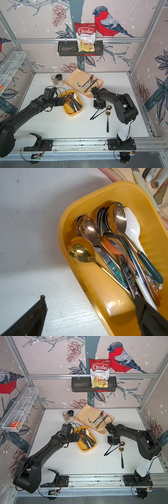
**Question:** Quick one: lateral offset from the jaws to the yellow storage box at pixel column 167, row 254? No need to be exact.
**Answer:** right 14 cm

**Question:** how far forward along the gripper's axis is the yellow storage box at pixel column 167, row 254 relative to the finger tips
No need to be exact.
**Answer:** about 9 cm

